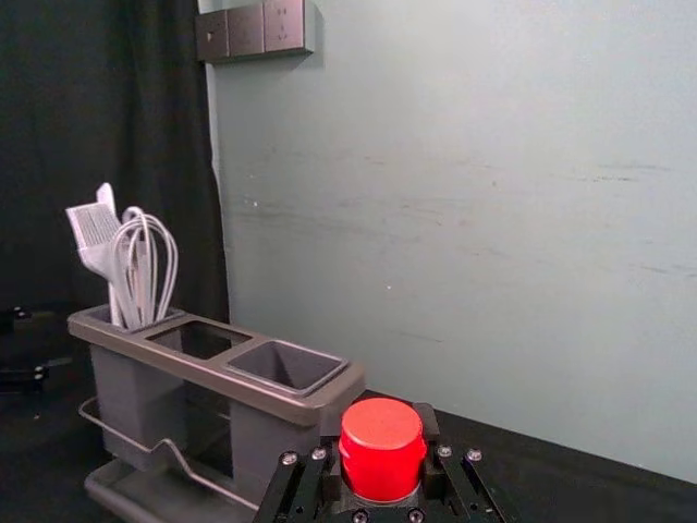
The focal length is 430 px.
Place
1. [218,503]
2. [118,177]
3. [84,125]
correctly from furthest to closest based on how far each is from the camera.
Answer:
[118,177] → [84,125] → [218,503]

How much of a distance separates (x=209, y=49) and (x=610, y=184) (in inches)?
30.57

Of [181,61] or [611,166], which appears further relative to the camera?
[181,61]

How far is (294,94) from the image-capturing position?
0.84 m

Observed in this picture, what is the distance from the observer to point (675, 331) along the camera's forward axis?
634 millimetres

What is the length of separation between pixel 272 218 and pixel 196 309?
28.5 cm

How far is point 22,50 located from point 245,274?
0.57 metres

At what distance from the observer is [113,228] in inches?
12.82

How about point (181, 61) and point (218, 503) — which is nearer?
point (218, 503)

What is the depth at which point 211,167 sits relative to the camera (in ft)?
3.12

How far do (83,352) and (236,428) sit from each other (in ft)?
1.51

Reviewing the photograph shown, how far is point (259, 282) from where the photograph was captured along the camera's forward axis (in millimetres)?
992

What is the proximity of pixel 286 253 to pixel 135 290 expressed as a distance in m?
0.61

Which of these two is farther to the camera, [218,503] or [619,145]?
[619,145]

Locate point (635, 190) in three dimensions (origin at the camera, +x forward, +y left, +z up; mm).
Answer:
(619, -419, 105)

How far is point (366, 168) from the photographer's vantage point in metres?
0.81

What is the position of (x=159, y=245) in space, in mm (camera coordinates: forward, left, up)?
(934, 411, 37)

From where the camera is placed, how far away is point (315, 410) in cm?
22.2

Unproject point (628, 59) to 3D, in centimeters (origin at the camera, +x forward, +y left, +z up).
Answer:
(59.1, -39.2, 28.3)

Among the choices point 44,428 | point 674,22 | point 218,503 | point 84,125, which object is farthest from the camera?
point 84,125

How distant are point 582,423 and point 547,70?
58.0 centimetres

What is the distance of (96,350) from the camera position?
0.33m

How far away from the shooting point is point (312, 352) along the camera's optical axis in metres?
0.28
